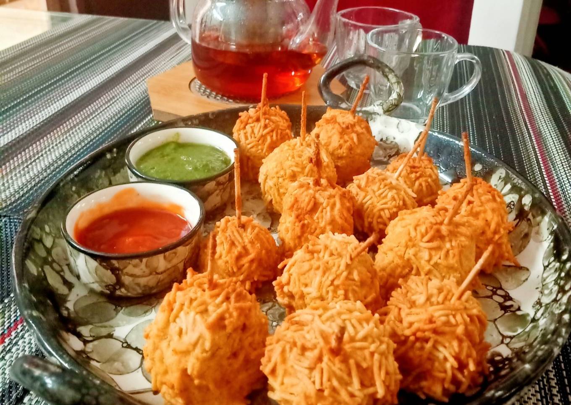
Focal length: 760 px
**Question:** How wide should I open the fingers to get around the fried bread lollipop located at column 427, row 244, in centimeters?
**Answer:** Looks like 4.6 cm.

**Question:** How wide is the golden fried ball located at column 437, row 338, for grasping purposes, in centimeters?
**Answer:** 5.0 cm wide.

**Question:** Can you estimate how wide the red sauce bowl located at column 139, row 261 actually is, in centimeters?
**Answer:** Best guess: 6.5 cm.

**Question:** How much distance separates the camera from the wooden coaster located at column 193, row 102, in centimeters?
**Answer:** Somewhere near 54.3 cm.

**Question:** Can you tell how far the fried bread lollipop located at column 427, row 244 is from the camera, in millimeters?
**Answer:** Around 348 mm.

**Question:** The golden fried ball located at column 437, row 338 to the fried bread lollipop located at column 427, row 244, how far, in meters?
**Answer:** About 0.054 m.

